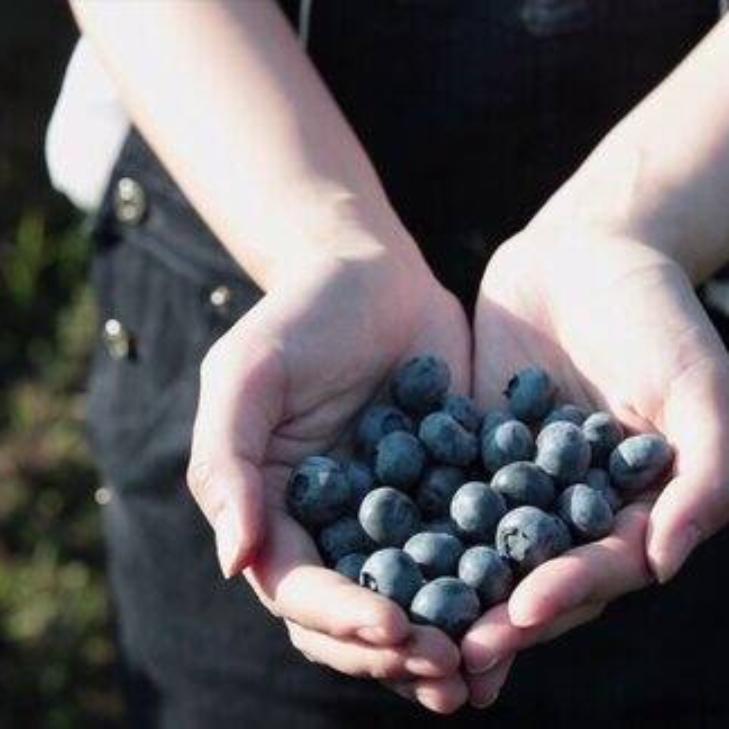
the pile of blueberries size along longest axis: 0.095m
the pile of blueberries observed depth: 0.890m
